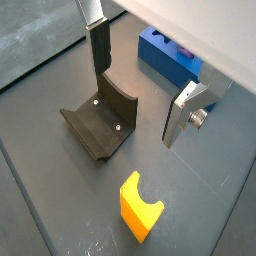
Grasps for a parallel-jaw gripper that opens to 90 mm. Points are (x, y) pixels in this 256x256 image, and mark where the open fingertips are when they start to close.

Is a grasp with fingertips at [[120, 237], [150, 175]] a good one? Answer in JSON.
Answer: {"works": true}

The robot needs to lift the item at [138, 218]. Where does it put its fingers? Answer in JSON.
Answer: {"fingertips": [[125, 226], [146, 196]]}

